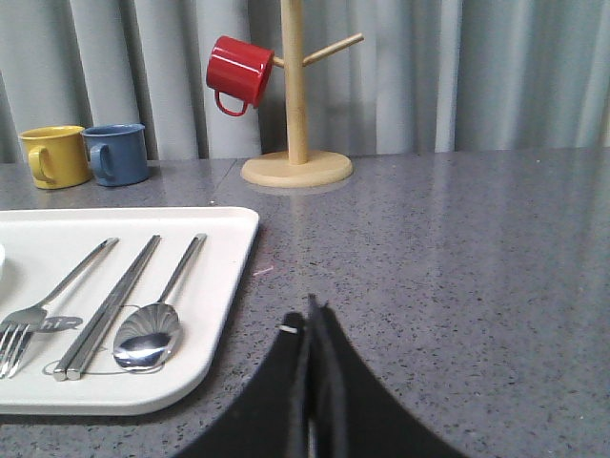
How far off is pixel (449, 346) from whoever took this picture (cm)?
~27.2 cm
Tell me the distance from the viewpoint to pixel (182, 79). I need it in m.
~0.687 m
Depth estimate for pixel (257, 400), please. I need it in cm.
~7.6 cm
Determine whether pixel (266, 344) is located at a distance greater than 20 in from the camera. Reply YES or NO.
NO
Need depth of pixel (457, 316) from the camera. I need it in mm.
~300 mm
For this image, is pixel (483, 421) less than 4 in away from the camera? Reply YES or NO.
NO
